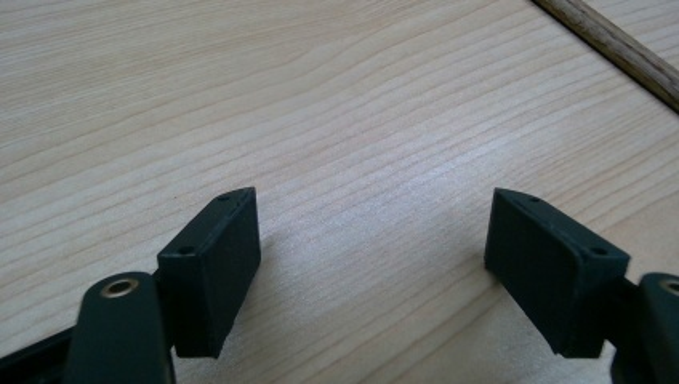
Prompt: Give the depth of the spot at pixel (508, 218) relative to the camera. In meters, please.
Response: 0.081

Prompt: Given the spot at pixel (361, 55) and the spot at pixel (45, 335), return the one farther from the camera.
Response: spot at pixel (361, 55)

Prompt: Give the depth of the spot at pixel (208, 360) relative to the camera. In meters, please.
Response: 0.091

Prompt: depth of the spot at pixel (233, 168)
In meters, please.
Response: 0.121

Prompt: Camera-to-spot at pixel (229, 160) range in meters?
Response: 0.123

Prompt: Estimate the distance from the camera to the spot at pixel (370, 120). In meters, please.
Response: 0.132

